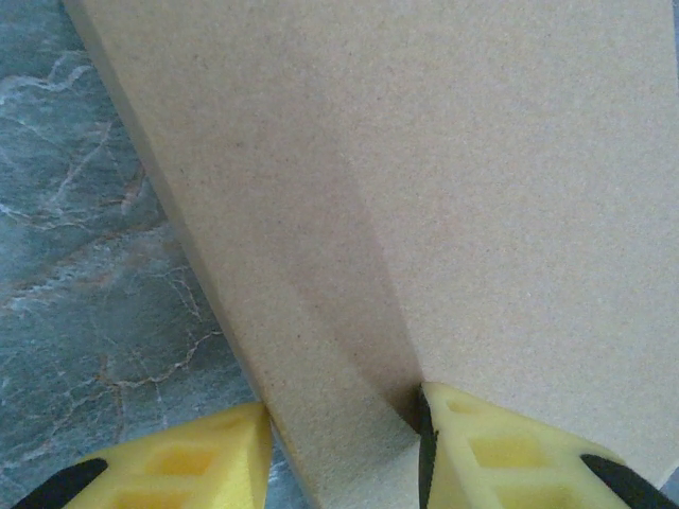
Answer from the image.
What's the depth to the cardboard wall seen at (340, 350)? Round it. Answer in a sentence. The camera is separated from the cardboard wall seen at (340, 350) by 4in.
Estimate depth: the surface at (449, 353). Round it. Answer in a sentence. From where the picture was taken, the surface at (449, 353) is about 4in away.
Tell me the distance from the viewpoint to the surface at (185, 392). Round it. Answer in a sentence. The scene depth at the surface at (185, 392) is 4in.
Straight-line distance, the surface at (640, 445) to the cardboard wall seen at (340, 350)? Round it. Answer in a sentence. The actual distance between the surface at (640, 445) and the cardboard wall seen at (340, 350) is close to 5in.
